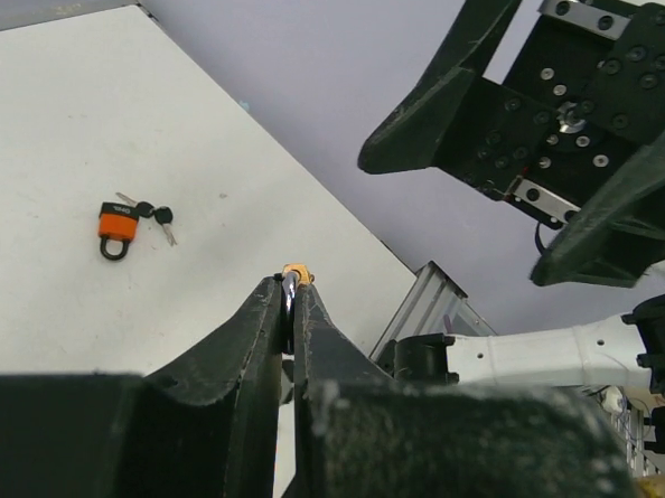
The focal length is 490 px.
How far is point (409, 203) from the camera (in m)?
0.841
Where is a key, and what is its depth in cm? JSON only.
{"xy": [161, 213], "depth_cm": 64.3}
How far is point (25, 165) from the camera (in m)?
0.590
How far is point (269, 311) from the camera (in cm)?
11.5
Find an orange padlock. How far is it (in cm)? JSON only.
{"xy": [119, 217], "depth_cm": 59.1}
